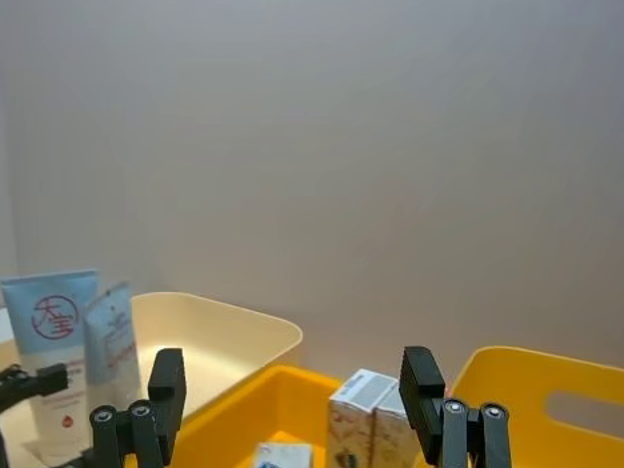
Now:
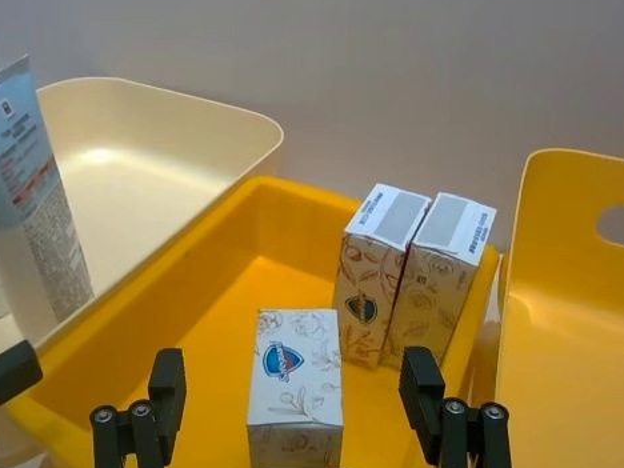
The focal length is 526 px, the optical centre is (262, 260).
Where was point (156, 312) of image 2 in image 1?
[192, 457]
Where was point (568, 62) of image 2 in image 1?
[504, 285]
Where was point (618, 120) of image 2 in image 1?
[550, 327]
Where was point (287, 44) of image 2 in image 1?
[306, 271]
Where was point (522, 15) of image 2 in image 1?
[465, 253]
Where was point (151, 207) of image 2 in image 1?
[199, 390]
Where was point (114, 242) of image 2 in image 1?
hidden
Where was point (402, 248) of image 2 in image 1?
[369, 411]
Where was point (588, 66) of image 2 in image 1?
[519, 287]
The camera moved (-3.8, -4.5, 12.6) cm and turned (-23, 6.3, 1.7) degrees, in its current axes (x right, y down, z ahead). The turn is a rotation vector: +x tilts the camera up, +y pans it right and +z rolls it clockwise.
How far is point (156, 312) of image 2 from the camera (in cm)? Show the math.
In image 1: (192, 457)
Lens distortion: small
With the camera's turn undone = (192, 457) rotated by (23, -6.3, -1.7) degrees = (140, 241)
Shift in y = 241 − 312 = -71 px
Pixels from centre = 241 − 260 = -19 px
Depth = (focal length × move down − pixels from centre × move ahead) ÷ shift = (526 × (-4.5) − (-19) × 12.6) ÷ (-71) = (-2367 − (-239.4)) ÷ (-71) = -2127.6 ÷ (-71) = 30.0 cm
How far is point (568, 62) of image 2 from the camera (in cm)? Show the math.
In image 1: (504, 285)
Lens distortion: small
With the camera's turn undone = (504, 285) rotated by (23, -6.3, -1.7) degrees = (447, 63)
Shift in x = 447 − 568 = -121 px
Pixels from centre = 447 − 262 = 185 px
Depth = (focal length × move right − pixels from centre × move ahead) ÷ shift = (526 × (-3.8) − 185 × 12.6) ÷ (-121) = (-1998.8 − 2331) ÷ (-121) = -4329.8 ÷ (-121) = 35.8 cm
